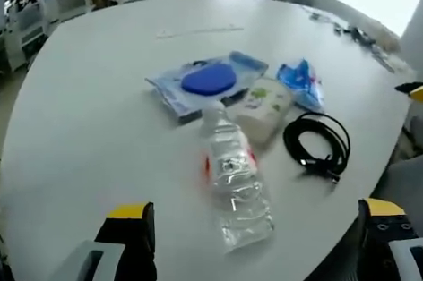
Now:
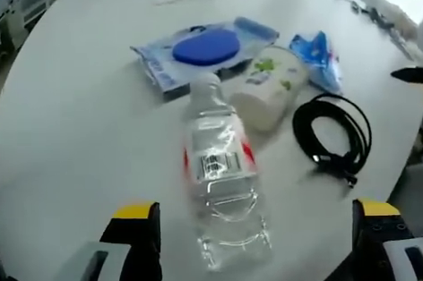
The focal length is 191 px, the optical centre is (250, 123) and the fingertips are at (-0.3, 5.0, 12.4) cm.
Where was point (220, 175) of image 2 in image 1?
[235, 171]
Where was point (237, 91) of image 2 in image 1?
[239, 114]
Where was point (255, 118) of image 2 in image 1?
[254, 134]
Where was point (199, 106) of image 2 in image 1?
[212, 126]
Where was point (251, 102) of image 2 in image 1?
[250, 121]
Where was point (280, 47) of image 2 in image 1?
[269, 78]
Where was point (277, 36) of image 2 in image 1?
[266, 67]
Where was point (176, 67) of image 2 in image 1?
[186, 97]
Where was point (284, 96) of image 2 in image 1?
[275, 116]
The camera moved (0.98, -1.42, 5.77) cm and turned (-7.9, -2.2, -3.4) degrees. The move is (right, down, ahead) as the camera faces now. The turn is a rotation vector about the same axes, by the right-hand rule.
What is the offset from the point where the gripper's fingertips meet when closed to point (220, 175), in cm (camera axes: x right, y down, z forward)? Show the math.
Match in image 1: (235, 171)
Lens distortion: small
With the camera's turn undone = (235, 171) rotated by (7.9, 2.2, 3.4) degrees = (241, 143)
Shift in y = 143 - 175 = -32 px
Pixels from centre = 143 - 123 = 20 px
Depth = (focal length · move down - pixels from centre · move ahead) / shift = (191 · (-1.42) - 20 · 5.77) / (-32) = (-271.22 - 115.4) / (-32) = -386.62 / (-32) = 12.1 cm
Right of the camera ≈ -1.9 cm
Down from the camera ≈ 3.5 cm
From the fingertips = (right, down, depth) - fingertips = (-1.9, 3.5, 12.1) - (-0.3, 5.0, 12.4) = (-1.6, -1.5, -0.3) cm
Would closing now pinch that exact spot? maybe
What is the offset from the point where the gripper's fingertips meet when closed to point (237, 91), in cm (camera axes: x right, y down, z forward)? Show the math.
Match in image 1: (239, 114)
Lens distortion: small
With the camera's turn undone = (239, 114) rotated by (7.9, 2.2, 3.4) degrees = (248, 87)
Shift in x = 248 - 237 = 11 px
Pixels from centre = 248 - 250 = -2 px
Depth = (focal length · move right - pixels from centre · move ahead) / shift = (191 · 0.98 - (-2) · 5.77) / 11 = (187.18 - (-11.54)) / 11 = 198.72 / 11 = 18.1 cm
Right of the camera = (x - centre x) · depth / focal length = (237 - 250) · 18.1 / 191 = -1.2 cm
Down from the camera = (y - centre y) · depth / focal length = (91 - 123) · 18.1 / 191 = -3.0 cm
From the fingertips = (right, down, depth) - fingertips = (-1.2, -3.0, 18.1) - (-0.3, 5.0, 12.4) = (-0.9, -8.0, 5.7) cm
Would closing now pinch that exact spot? no
